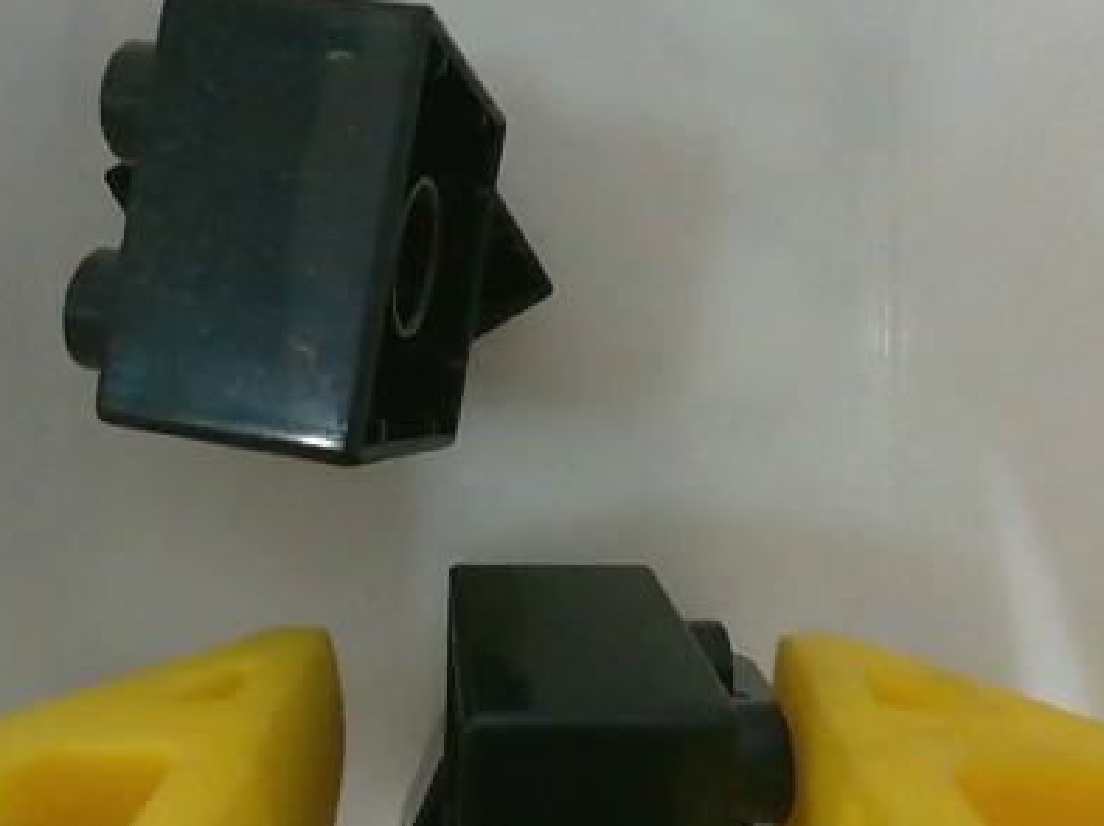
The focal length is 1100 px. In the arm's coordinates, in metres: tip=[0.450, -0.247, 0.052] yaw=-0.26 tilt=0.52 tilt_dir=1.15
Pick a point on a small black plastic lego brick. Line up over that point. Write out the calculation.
Small black plastic lego brick: pixel (566, 799)
Where the gripper would land: (558, 688)
Gap right in the picture ≈ -0.001 m
Gap up in the picture ≈ -0.001 m
Picture right, in the arm's axes = (cos(yaw), sin(yaw)) = (cos(-0.26), sin(-0.26)) = (0.966, -0.257)
Picture up, in the arm's axes = (-sin(yaw), cos(yaw)) = (0.257, 0.966)
Move = gap right × picture right + gap up × picture up = -0.001 × (0.966, -0.257) + (-0.001) × (0.257, 0.966) = (-0.001, -0.001) m
Goal = tip + move = (0.450, -0.247) + (-0.001, -0.001) = (0.449, -0.248) m
Distance to move = √((-0.001)² + (-0.001)²) = 0.001 m
Lined up to begin with (within 0.02 m)? 0.001 < 0.02, so yes
